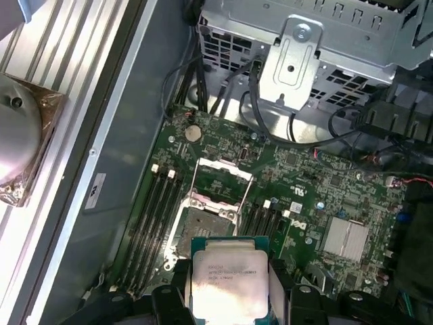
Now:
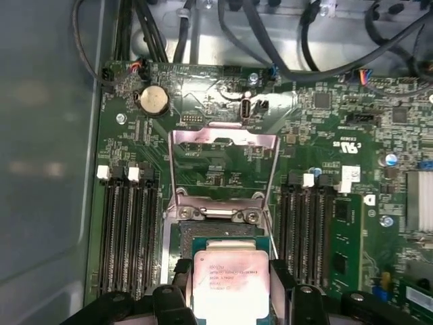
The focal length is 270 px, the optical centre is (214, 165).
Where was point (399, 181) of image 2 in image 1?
[323, 219]
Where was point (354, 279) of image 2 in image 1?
hidden
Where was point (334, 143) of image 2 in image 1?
[291, 187]
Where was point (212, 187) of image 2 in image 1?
[212, 193]
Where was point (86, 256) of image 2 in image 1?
[131, 211]
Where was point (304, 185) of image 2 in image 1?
[263, 206]
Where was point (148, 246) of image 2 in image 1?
[167, 216]
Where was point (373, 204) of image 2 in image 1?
[304, 228]
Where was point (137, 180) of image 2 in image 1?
[172, 177]
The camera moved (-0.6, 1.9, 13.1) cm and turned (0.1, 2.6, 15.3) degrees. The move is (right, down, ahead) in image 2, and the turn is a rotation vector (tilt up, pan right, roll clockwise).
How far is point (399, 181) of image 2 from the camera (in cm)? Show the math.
Same point in image 1: (323, 219)
Lens distortion: small
Corrected for the turn = (323, 219) rotated by (-0.1, -2.6, -15.3) degrees = (319, 190)
Parallax in x = 319 - 399 = -80 px
Pixels from centre = 319 - 214 = 105 px
Depth = (focal length × move right - pixels from centre × move ahead) / parallax = (270 × (-0.6) - 105 × 13.1) / (-80) = (-162 - 1375.5) / (-80) = -1537.5 / (-80) = 19.2 cm
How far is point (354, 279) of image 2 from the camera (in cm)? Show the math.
Same point in image 1: hidden, so can't triangulate
Depth by eye ≈ 15.8 cm
